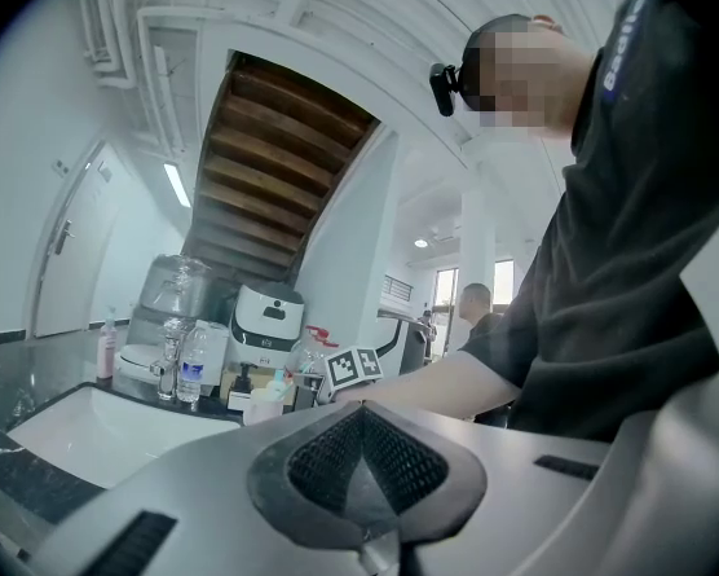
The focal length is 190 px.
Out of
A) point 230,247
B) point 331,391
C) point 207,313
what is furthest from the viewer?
point 230,247

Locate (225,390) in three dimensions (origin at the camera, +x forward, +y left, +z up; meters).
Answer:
(0.664, 0.569, -0.425)

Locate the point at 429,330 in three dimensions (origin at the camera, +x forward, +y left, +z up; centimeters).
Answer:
(157.6, -59.9, -35.8)

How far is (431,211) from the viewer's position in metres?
3.187

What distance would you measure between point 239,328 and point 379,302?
100.7 cm

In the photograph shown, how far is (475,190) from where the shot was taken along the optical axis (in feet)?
5.192

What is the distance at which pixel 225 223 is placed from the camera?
1.788m

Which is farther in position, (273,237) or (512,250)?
(512,250)

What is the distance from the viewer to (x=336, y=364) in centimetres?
33.6

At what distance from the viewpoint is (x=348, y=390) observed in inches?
12.17

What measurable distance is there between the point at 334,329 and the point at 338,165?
4.713 ft

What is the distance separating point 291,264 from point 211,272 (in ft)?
3.512

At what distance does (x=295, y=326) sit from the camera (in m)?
1.476

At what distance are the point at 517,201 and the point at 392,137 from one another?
1.591m

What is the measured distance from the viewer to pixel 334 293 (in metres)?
1.366

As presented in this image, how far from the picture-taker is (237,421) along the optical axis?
385mm

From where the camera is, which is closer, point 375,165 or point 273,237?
point 375,165

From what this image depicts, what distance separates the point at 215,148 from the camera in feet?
4.275

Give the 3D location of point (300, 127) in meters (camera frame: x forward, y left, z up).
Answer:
(1.355, 0.481, 1.344)

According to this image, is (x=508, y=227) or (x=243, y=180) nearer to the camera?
(x=243, y=180)

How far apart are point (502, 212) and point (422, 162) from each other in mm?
1179

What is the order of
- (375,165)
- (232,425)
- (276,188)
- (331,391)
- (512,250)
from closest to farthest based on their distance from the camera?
(331,391)
(232,425)
(375,165)
(276,188)
(512,250)

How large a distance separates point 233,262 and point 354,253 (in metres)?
1.708
